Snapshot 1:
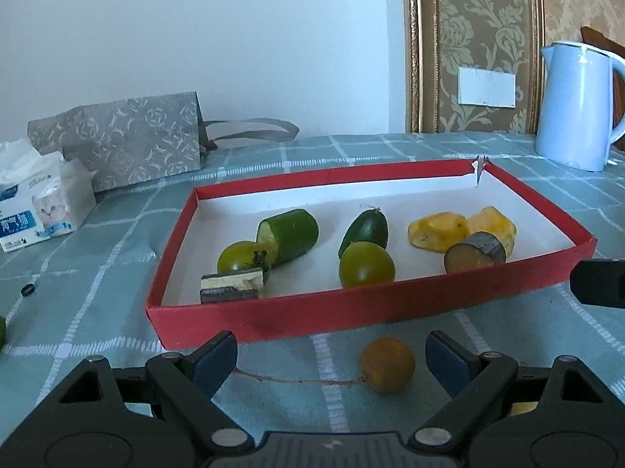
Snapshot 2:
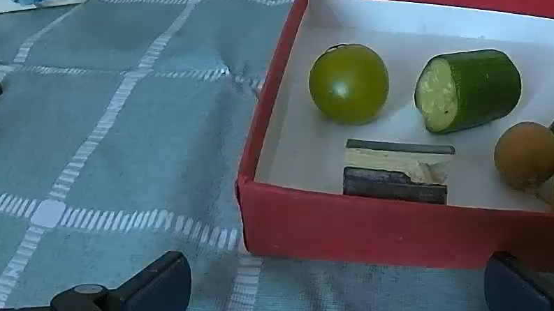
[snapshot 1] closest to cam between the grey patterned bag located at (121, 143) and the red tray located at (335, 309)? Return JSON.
{"estimate": "red tray"}

